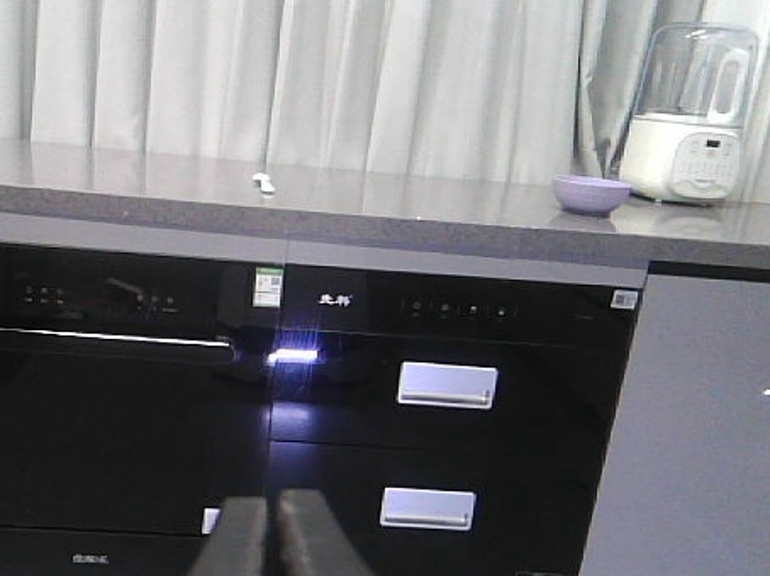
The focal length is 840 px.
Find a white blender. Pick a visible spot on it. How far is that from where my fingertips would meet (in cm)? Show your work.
Where the fingertips would meet: at (267, 547), depth ≈ 12.0 cm
White blender: at (682, 146), depth ≈ 170.5 cm
Ahead = object depth - fingertip depth = 170.5 - 12.0 = 158.5 cm
Right of the fingertips ≈ 83.9 cm
Down from the fingertips ≈ -41.6 cm
Total distance = sqrt(ahead^2 + right^2 + down^2) = sqrt(158.5^2 + 83.9^2 + (-41.6)^2) = 184.1 cm
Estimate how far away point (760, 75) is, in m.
1.87
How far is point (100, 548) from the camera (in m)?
1.49
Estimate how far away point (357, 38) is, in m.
1.82
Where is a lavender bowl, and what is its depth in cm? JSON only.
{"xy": [584, 195], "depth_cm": 146.3}
